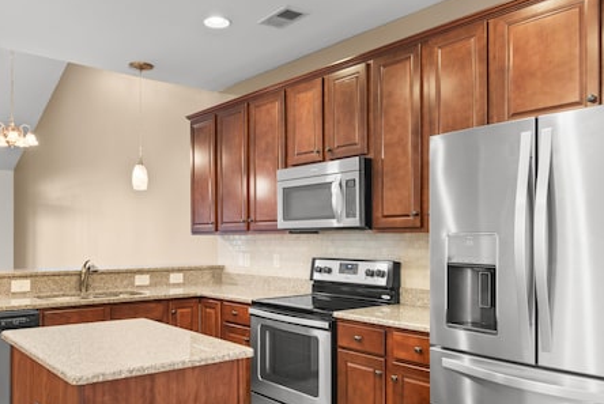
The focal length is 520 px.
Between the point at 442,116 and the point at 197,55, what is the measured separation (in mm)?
2002

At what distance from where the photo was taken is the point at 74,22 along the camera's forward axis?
3.28 metres

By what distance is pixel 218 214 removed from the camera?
14.5 feet

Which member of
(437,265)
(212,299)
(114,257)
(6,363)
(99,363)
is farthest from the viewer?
(114,257)

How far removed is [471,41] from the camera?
2745mm

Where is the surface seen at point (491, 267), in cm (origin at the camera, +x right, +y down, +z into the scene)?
(76, 27, 218)

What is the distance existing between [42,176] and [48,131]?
0.73 m

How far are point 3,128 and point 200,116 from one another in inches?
86.1

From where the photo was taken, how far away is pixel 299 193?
3.62m

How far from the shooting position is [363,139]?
327 centimetres

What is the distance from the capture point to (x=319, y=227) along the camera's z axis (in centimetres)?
345

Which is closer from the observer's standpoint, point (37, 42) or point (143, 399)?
point (143, 399)

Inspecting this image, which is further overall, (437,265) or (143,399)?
(437,265)

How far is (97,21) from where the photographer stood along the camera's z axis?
3.28 meters

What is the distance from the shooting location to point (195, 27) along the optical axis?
3457 millimetres

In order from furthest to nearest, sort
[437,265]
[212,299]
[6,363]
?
[212,299] > [6,363] > [437,265]

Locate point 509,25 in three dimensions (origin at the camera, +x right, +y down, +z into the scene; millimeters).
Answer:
(964, -825, 2597)

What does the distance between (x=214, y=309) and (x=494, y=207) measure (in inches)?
96.4

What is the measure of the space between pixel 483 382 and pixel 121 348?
1.44 metres

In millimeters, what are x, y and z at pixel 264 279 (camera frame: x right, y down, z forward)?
(-327, 671, 4471)

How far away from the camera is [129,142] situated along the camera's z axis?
239 inches

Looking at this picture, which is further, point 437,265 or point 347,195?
point 347,195

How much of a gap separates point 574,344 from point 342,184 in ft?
5.43
